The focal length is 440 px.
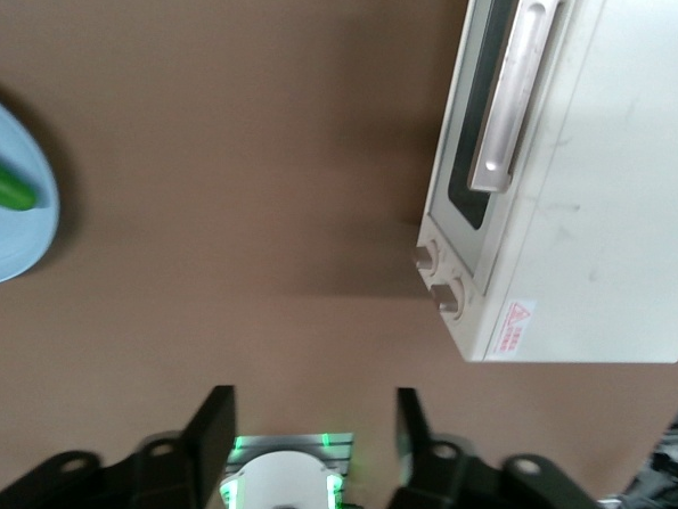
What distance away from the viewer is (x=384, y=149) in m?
0.47

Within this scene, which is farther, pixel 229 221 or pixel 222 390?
pixel 229 221

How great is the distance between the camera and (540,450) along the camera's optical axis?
2.512 feet

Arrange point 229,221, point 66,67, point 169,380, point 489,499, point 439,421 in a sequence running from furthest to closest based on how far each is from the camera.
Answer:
point 439,421 → point 169,380 → point 229,221 → point 66,67 → point 489,499

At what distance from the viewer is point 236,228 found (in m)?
0.49

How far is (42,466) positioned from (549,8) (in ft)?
1.00

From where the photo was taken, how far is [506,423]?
718mm

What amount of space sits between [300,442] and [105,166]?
478 mm

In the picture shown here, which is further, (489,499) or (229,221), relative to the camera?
(229,221)

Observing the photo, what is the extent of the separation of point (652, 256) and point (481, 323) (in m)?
0.14

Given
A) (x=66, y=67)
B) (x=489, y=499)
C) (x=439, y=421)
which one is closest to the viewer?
(x=489, y=499)

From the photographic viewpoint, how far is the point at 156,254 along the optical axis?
0.50m

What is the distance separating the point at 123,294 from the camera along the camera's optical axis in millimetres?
518

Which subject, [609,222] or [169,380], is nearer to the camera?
[609,222]

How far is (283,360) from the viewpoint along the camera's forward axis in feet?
1.95

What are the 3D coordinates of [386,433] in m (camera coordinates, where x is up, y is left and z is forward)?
(-0.283, -0.076, 0.693)

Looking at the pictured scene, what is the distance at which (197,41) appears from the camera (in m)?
0.40

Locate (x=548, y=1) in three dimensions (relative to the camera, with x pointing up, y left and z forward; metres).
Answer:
(0.146, -0.121, 0.245)

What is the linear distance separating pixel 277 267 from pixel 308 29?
0.850ft

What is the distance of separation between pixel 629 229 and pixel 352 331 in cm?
35.9

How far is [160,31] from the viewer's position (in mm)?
394

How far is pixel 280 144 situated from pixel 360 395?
38.5cm

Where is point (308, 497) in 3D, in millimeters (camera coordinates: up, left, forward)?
(-346, 44, 627)
